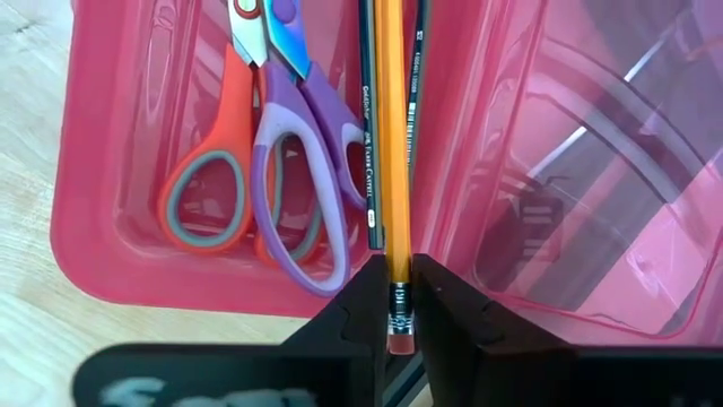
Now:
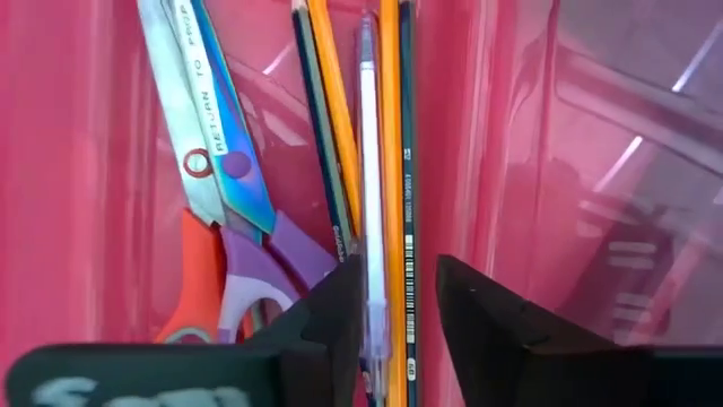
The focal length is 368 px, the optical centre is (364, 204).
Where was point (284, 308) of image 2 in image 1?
[310, 143]
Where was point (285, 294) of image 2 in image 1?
[312, 132]
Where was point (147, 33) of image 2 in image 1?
out of view
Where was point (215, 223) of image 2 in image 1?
[253, 63]
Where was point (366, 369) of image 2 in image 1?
[367, 207]
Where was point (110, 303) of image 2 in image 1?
[143, 122]
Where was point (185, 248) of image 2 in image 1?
[226, 79]
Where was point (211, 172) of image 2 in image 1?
[260, 14]
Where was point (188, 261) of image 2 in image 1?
[227, 92]
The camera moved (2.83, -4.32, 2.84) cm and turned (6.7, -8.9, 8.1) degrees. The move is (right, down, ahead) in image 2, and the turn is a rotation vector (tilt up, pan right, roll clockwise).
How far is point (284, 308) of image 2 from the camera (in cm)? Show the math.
In image 1: (310, 143)
Lens distortion: small
Without the rotation = (310, 143) rotated by (-6.7, 8.9, -8.1) degrees = (363, 191)
Parallax in y = 191 - 308 = -117 px
Pixels from centre = 191 - 204 = -13 px
Depth = (focal length * move down - pixels from centre * move ahead) / parallax = (368 * (-4.32) - (-13) * 2.84) / (-117) = (-1589.76 - (-36.92)) / (-117) = -1552.84 / (-117) = 13.3 cm
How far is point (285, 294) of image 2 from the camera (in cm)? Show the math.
In image 1: (312, 132)
Lens distortion: small
Without the rotation = (312, 132) rotated by (-6.7, 8.9, -8.1) degrees = (363, 180)
Parallax in y = 180 - 294 = -114 px
Pixels from centre = 180 - 204 = -24 px
Depth = (focal length * move down - pixels from centre * move ahead) / parallax = (368 * (-4.32) - (-24) * 2.84) / (-114) = (-1589.76 - (-68.16)) / (-114) = -1521.6 / (-114) = 13.3 cm
